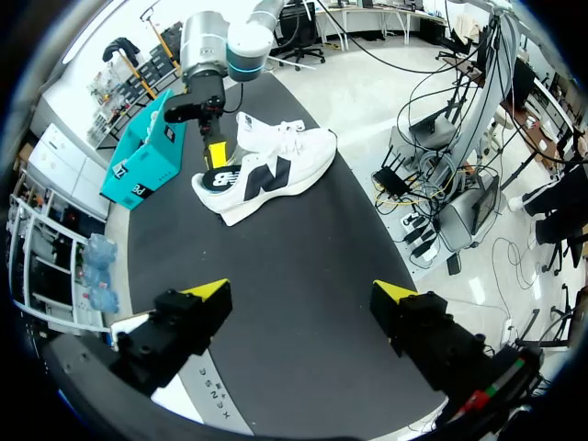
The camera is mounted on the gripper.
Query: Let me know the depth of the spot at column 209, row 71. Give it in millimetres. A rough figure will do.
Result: 251 mm
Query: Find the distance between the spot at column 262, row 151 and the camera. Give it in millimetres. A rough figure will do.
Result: 310 mm
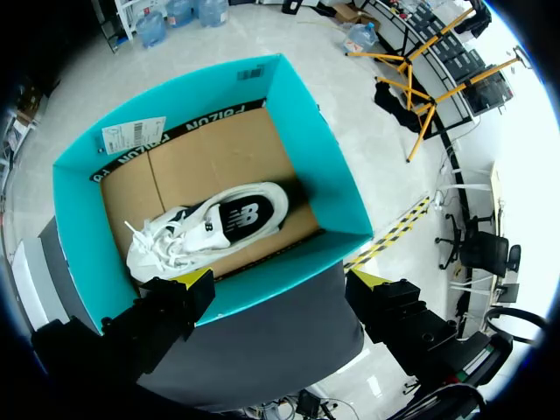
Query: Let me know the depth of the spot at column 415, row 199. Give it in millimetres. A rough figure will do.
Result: 1443 mm
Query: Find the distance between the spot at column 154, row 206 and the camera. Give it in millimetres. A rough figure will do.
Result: 284 mm
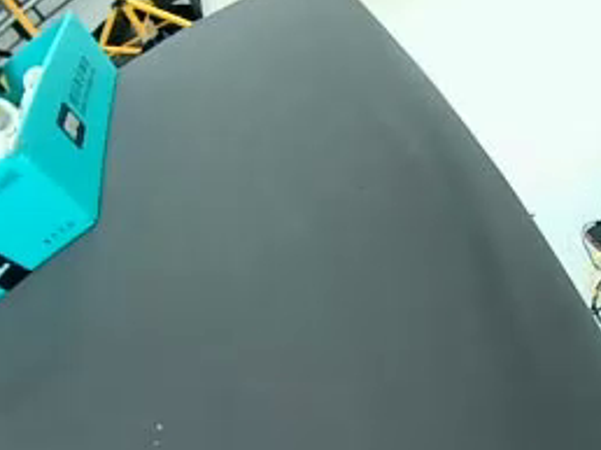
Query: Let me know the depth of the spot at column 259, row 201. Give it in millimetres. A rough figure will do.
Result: 481 mm
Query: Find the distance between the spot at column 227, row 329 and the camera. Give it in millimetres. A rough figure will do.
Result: 410 mm
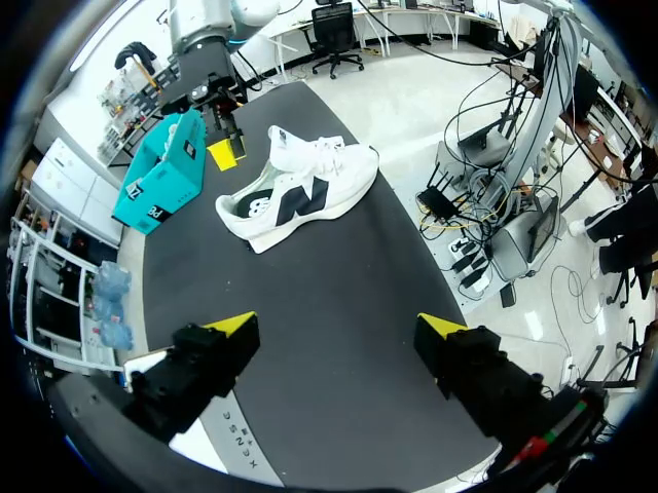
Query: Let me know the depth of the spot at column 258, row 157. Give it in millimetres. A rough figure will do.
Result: 496 mm
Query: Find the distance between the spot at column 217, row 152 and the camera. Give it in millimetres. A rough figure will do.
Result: 216 mm
